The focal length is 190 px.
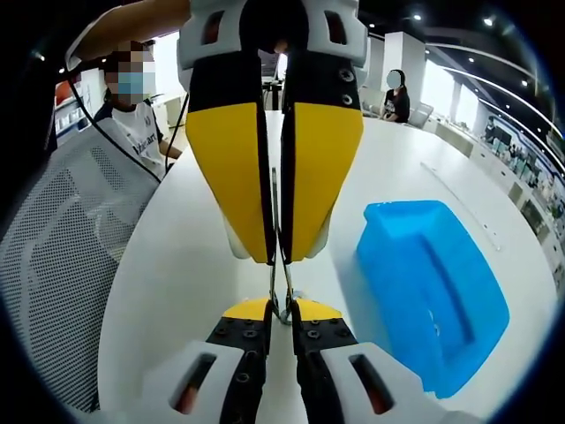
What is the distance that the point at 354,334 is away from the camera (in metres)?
0.116

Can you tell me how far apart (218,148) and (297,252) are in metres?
0.038

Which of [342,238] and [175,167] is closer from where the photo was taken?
[342,238]

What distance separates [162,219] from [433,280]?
325 millimetres

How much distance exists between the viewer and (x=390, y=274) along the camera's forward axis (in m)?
0.117

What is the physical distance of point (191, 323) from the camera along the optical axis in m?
0.118

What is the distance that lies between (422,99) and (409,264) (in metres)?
4.575

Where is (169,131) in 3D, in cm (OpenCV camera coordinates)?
(-240.2, -179.5, 310.0)

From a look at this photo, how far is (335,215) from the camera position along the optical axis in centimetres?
21.5

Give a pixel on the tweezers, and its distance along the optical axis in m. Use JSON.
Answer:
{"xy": [280, 288], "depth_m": 0.148}

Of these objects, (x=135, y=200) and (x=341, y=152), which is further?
(x=135, y=200)

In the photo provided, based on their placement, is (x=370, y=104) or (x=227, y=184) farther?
(x=370, y=104)

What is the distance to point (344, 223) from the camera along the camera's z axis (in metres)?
0.206

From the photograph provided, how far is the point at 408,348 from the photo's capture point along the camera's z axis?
8.4 centimetres

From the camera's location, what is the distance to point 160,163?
691 millimetres

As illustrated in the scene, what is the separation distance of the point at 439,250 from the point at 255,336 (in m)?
0.215

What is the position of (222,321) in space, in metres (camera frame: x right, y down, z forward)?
(-0.029, 0.050, 0.075)

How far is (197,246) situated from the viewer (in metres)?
0.176
